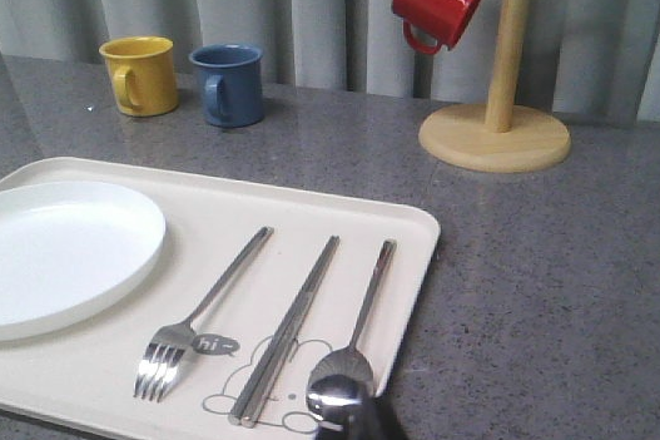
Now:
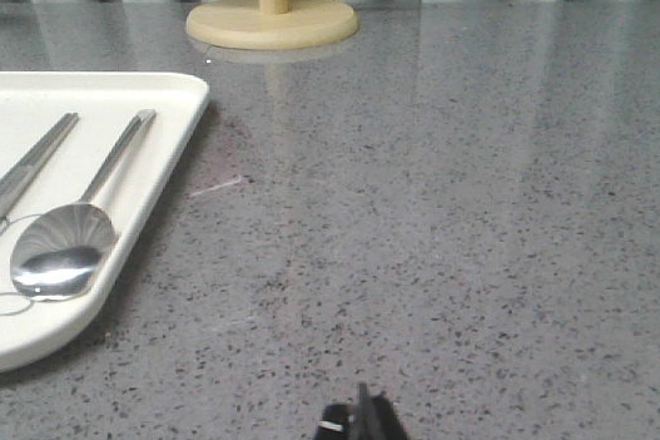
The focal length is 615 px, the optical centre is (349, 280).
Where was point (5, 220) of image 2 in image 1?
[296, 341]
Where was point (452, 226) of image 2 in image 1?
[628, 416]
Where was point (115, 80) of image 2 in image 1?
[367, 206]
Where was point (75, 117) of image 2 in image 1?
[338, 239]
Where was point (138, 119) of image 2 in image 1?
[384, 252]
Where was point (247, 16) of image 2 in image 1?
[473, 133]
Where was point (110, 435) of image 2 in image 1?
out of view
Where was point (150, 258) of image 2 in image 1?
[393, 399]
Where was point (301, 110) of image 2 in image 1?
[511, 255]
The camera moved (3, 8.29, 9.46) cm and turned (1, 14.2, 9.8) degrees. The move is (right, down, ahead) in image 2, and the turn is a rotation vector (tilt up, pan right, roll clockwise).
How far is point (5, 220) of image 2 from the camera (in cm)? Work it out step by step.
In image 1: (296, 341)
Lens distortion: small
With the camera's turn undone = (296, 341) rotated by (-1, -14.2, -9.8) degrees = (149, 377)
Shift in y = 377 - 220 = 157 px
Pixels from centre = 377 - 280 = 97 px
Depth = (focal length × move down - pixels from centre × move ahead) / shift = (615 × 8.29 - 97 × 9.46) / 157 = (5098.35 - 917.62) / 157 = 4180.73 / 157 = 26.6 cm
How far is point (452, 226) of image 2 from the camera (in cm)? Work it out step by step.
In image 1: (628, 416)
Lens distortion: small
With the camera's turn undone = (628, 416) rotated by (-1, -14.2, -9.8) degrees = (479, 383)
Shift in y = 383 - 226 = 157 px
Pixels from centre = 383 - 280 = 103 px
Depth = (focal length × move down - pixels from centre × move ahead) / shift = (615 × 8.29 - 103 × 9.46) / 157 = (5098.35 - 974.38) / 157 = 4123.97 / 157 = 26.3 cm
